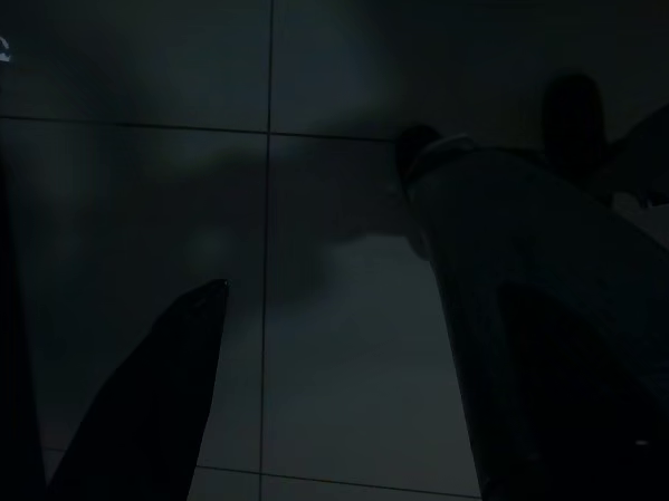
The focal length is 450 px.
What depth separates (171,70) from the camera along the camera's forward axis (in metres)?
0.514

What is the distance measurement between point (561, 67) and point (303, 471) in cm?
65.4

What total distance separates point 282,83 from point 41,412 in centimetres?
59.1

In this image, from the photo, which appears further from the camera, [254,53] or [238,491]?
[238,491]

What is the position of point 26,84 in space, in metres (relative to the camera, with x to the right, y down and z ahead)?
(-0.363, -0.196, 0.515)

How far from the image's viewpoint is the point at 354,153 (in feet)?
1.761

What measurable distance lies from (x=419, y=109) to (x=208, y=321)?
475 millimetres

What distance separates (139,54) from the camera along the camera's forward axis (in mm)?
508

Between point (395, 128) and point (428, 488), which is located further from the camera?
point (428, 488)

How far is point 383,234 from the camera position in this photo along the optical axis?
0.565 m

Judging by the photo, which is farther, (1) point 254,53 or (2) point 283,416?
(2) point 283,416

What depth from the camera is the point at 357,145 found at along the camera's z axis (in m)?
0.534

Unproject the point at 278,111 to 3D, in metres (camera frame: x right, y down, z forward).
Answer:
(-0.066, -0.165, 0.525)

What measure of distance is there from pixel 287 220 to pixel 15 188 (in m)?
0.348

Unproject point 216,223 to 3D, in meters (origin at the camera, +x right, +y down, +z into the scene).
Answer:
(-0.151, -0.034, 0.571)

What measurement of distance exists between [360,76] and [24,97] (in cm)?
39.9

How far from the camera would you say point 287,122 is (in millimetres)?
529

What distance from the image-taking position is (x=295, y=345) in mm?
619

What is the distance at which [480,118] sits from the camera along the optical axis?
519mm

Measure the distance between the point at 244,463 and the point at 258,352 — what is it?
0.202 m

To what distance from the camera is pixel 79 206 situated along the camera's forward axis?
0.565 meters
